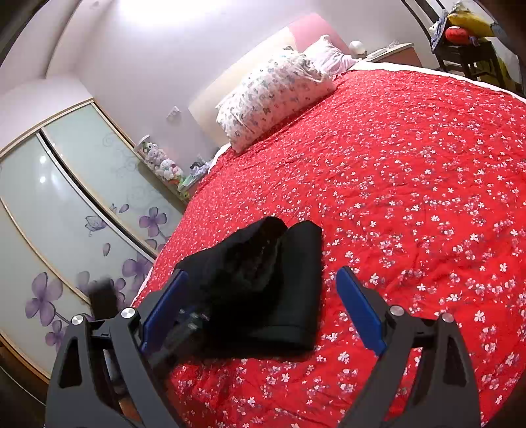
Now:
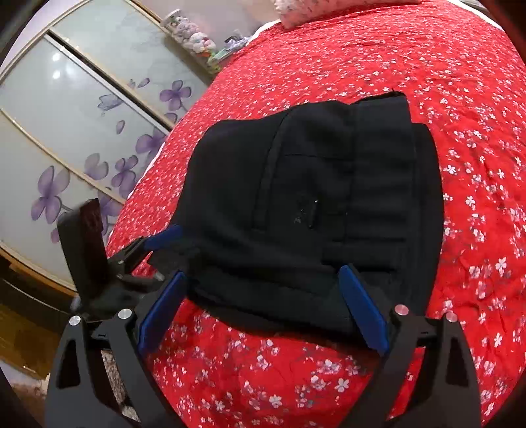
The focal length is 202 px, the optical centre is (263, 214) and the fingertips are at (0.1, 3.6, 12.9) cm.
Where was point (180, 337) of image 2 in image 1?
[187, 389]
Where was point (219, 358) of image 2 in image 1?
[216, 389]
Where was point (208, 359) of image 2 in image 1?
[208, 393]
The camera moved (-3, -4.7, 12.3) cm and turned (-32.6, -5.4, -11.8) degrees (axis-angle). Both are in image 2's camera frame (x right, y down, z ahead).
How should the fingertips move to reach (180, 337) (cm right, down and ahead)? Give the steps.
Match in image 1: (187, 389)
Lens distortion: too large to triangulate
Depth: about 16.5 cm
Right of the camera: about -8.4 cm
Down from the camera: about 12.6 cm
From the fingertips = (right, down, depth) - fingertips = (-8.4, 12.6, 16.5) - (0.1, 3.6, 12.9) = (-8.5, 9.0, 3.6) cm
Between the fingers? no
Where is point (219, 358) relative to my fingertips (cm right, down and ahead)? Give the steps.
Match in image 1: (216, 389)
Lens distortion: too large to triangulate
Depth: about 13.2 cm
Right of the camera: about -3.6 cm
Down from the camera: about 11.8 cm
From the fingertips = (right, down, depth) - fingertips = (-3.6, 11.8, 13.2) - (0.1, 3.6, 12.9) = (-3.7, 8.2, 0.3) cm
Between the fingers? no
